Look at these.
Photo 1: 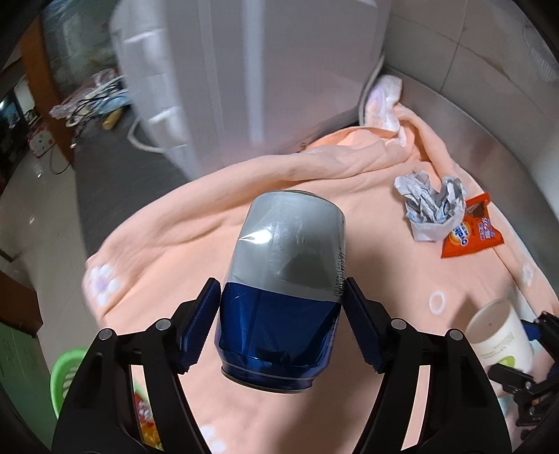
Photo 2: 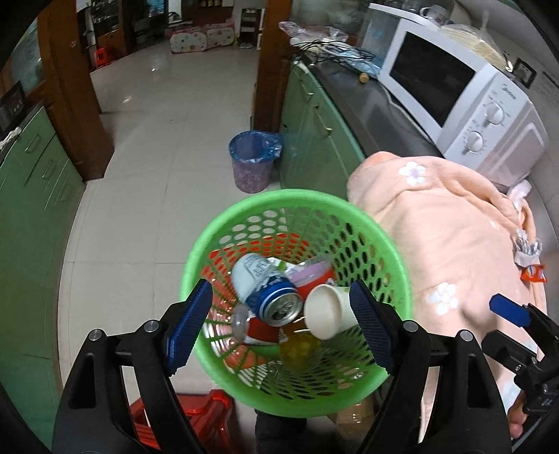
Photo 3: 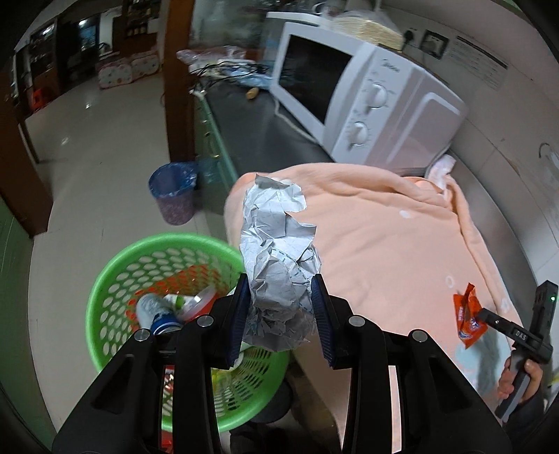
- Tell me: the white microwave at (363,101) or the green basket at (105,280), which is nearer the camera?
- The green basket.
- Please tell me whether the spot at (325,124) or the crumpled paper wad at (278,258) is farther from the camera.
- The spot at (325,124).
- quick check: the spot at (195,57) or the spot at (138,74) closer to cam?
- The spot at (195,57).
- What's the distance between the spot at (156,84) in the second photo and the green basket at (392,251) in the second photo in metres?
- 2.720 m.
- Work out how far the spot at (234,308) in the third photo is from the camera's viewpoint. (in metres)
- 0.087 m.
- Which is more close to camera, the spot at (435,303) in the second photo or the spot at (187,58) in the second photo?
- The spot at (435,303) in the second photo.
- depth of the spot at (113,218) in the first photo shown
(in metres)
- 0.225 m.
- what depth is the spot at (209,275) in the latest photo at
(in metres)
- 0.334 m.
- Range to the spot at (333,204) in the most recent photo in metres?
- 0.326 m.
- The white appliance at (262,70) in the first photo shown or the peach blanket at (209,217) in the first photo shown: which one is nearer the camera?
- The white appliance.
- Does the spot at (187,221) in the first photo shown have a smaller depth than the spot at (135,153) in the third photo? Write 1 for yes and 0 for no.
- 1
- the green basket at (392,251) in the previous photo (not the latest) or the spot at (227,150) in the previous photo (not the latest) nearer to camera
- The green basket at (392,251) in the previous photo (not the latest).
